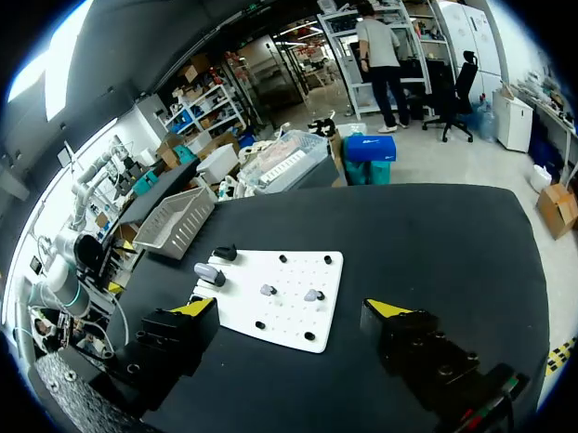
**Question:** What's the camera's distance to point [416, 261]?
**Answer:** 24.0 cm

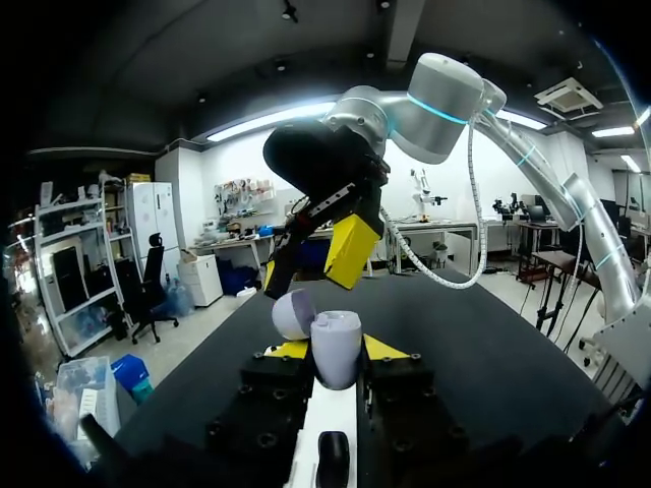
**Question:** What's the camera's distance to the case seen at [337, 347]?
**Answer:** 8.8 cm

